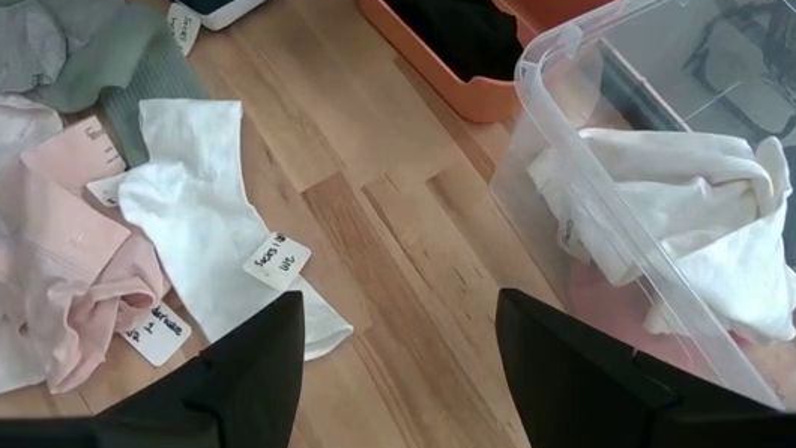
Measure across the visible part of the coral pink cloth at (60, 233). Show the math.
Physical size ≈ 13.3 cm
Opposite edges: (17, 161), (118, 329)
Size in pixels = √((118 - 17)² + (329 - 161)²) = 196 px
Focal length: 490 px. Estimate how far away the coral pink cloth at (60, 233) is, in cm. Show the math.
Depth = focal length × physical size / size in pixels = 490 × 13.3 / 196 = 33.2 cm
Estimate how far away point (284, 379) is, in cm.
8.4
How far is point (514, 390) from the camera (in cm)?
9.5
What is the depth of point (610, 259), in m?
0.282
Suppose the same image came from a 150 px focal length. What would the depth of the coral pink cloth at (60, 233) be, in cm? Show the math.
Depth = focal length × physical size / size in pixels = 150 × 13.3 / 196 = 10.2 cm
